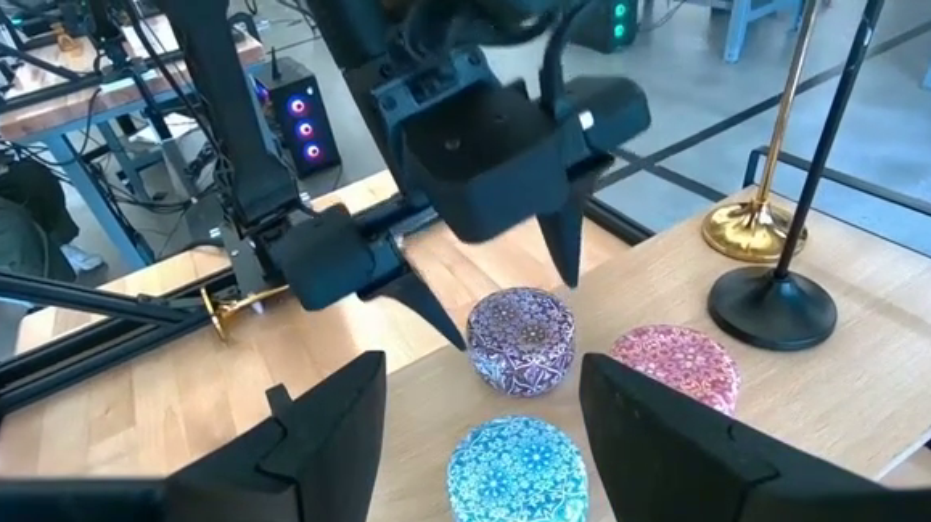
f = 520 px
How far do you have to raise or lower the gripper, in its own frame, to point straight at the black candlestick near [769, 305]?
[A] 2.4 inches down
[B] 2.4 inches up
[A] 2.4 inches down
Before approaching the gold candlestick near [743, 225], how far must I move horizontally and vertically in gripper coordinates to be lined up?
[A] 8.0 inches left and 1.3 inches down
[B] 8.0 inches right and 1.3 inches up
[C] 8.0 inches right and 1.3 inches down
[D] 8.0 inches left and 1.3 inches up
[C] 8.0 inches right and 1.3 inches down
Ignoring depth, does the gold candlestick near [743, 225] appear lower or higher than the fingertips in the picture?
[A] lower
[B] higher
[B] higher
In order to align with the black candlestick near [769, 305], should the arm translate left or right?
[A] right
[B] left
[A] right
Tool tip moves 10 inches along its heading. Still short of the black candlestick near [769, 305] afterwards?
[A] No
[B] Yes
[A] No
